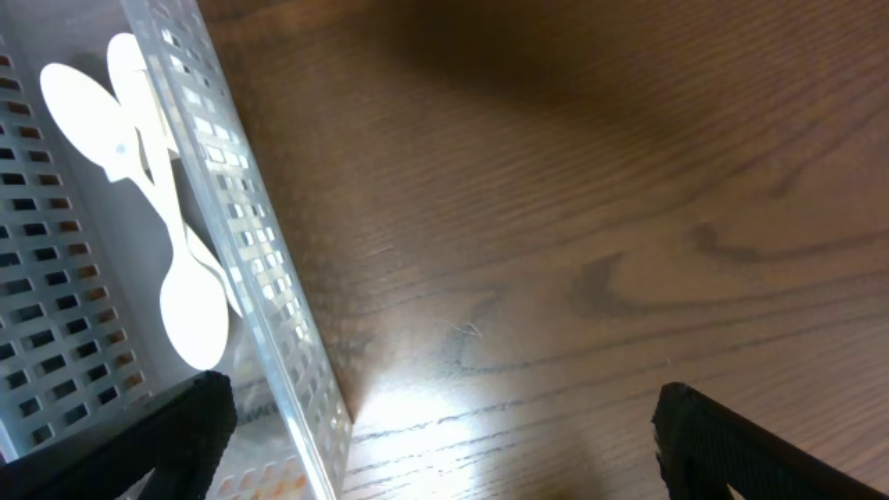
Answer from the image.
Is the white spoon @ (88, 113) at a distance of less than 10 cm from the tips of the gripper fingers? No.
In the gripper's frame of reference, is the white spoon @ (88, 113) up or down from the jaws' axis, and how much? Up by 3.7 cm.
